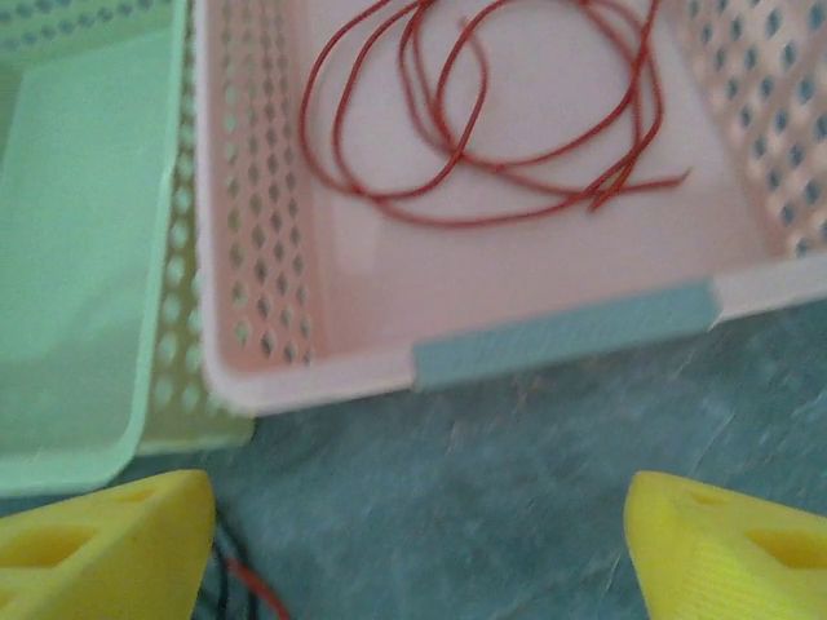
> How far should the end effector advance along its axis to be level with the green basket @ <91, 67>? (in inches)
Still 11.9 in.
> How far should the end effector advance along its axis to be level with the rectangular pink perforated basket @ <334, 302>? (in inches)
Still 5.8 in.
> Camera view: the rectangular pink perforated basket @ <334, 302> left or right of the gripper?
Left!
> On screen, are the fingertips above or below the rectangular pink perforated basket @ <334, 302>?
In the frame, the fingertips are below the rectangular pink perforated basket @ <334, 302>.
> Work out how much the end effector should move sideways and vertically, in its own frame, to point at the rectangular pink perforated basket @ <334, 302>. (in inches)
Go 1.6 in to the left and 1.2 in down.
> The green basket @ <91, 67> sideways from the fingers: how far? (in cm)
Approximately 22.0 cm to the left.
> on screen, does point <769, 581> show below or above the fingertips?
Point <769, 581> appears below the fingertips in the 2D image.
